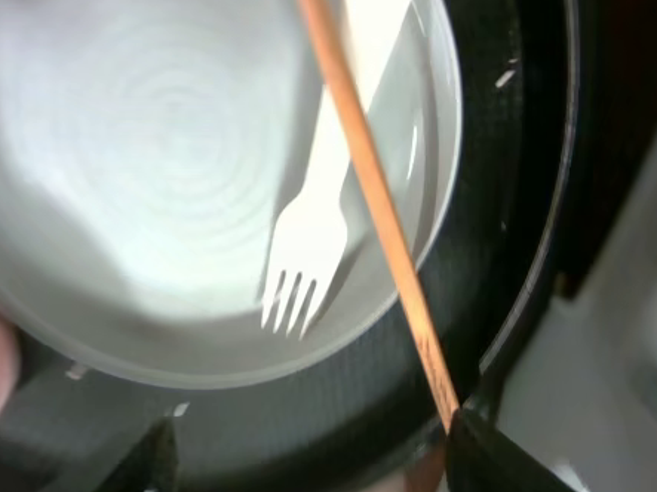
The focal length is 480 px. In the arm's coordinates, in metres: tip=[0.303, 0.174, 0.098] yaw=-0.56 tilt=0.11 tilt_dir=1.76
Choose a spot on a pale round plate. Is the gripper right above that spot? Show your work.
Pale round plate: at (98, 113)
Spot straight below the gripper: (325, 254)
Error right in the image ≈ -0.085 m
Error up in the image ≈ 0.054 m
Image right, in the arm's axes = (cos(yaw), sin(yaw)) = (cos(-0.56), sin(-0.56)) = (0.847, -0.531)
Image up, in the arm's axes = (-sin(yaw), cos(yaw)) = (0.531, 0.847)
Move = error right · image right + error up · image up = -0.085 · (0.847, -0.531) + 0.054 · (0.531, 0.847) = (-0.043, 0.091) m
Goal = tip + move = (0.303, 0.174) + (-0.043, 0.091) = (0.260, 0.265) m
Length of the move = √((-0.043)² + 0.091²) = 0.101 m
Lined up (within 0.02 m)? 0.101 ≥ 0.02, so no
